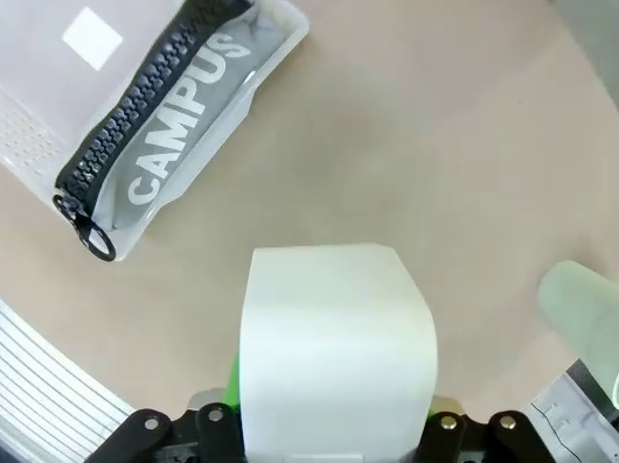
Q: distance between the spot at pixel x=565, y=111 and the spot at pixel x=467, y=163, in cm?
~11.8 cm

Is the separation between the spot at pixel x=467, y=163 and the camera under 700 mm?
Yes

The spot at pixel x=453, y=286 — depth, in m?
~0.386 m

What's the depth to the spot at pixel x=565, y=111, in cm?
~33.7 cm

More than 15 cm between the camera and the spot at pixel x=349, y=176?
Yes

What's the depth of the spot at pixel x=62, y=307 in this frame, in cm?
~37.7 cm

